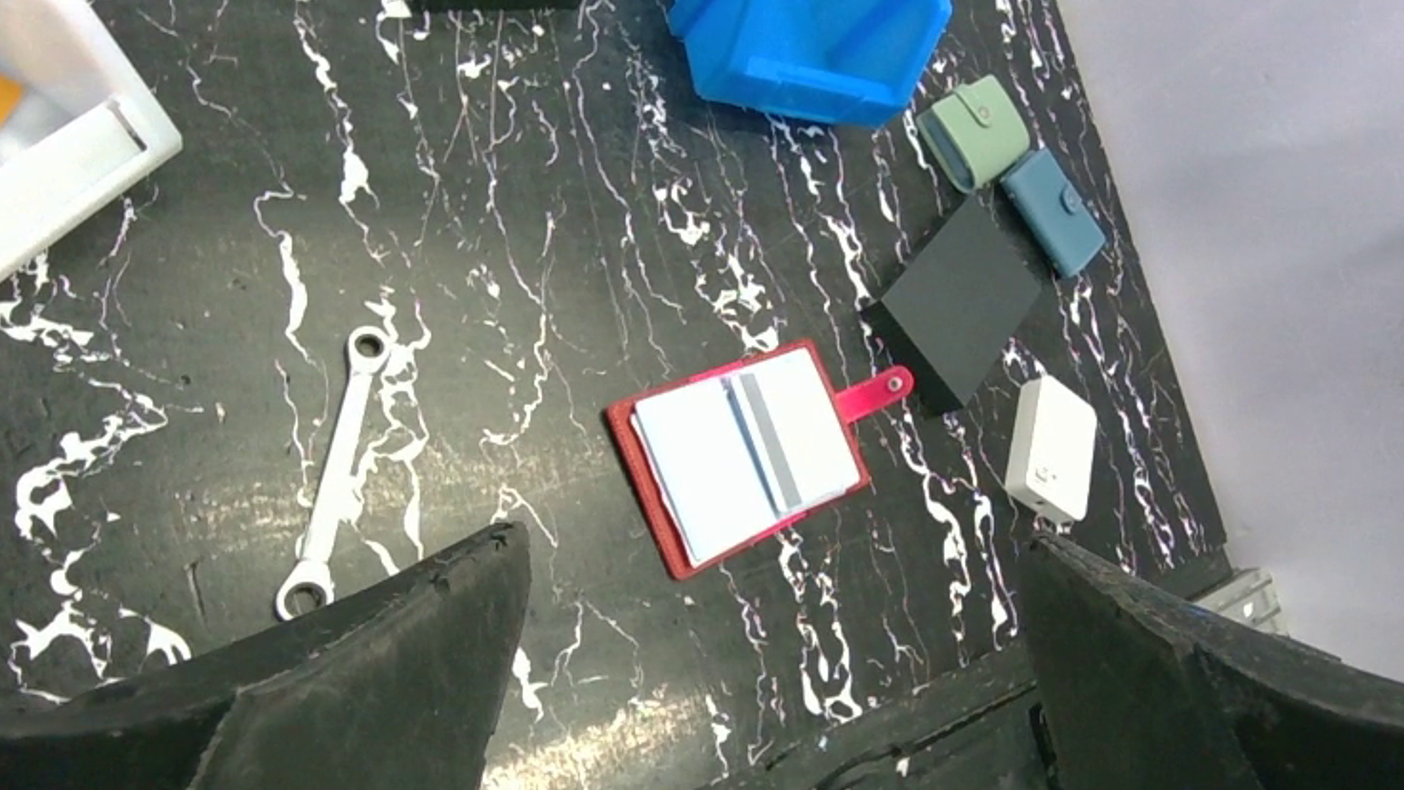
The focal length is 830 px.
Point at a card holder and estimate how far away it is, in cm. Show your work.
Position in the image: (1042, 191)
Edges: (1020, 162), (1088, 261)
Size in the image = √((1088 − 1020)² + (261 − 162)²) = 120 px
Real size ≈ 10.7 cm
Distance from the camera = focal length × real size / size in the image = 830 × 10.7 / 120 = 74.0 cm
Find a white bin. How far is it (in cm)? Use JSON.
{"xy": [86, 134], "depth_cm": 31.0}
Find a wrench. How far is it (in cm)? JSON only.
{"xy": [367, 344], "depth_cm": 39.3}
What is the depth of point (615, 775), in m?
0.413
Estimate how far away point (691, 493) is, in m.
0.464
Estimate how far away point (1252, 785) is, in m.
0.076
